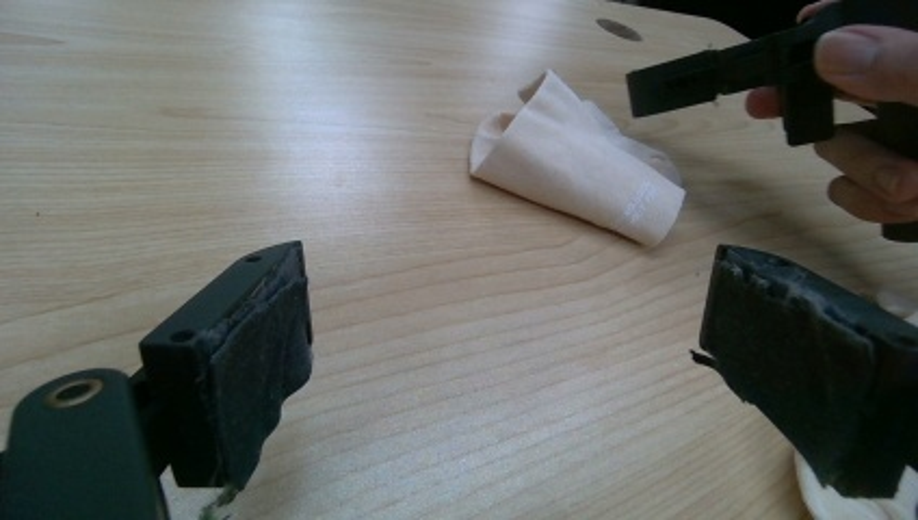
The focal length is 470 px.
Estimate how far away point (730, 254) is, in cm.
8.8
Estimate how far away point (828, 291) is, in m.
0.074
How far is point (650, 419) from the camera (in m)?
0.143
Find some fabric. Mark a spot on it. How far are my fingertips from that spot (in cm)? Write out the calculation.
Where the fingertips would meet: pixel (501, 287), depth ~ 11.2 cm
Fabric: pixel (553, 152), depth ~ 19.3 cm
Forward = object depth - fingertip depth = 19.3 - 11.2 = 8.1 cm
Right of the fingertips ~ 2.9 cm
Down from the fingertips ~ -5.0 cm
Total distance = sqrt(forward**2 + right**2 + down**2) = sqrt(8.1**2 + 2.9**2 + (-5.0)**2) = 10.0 cm
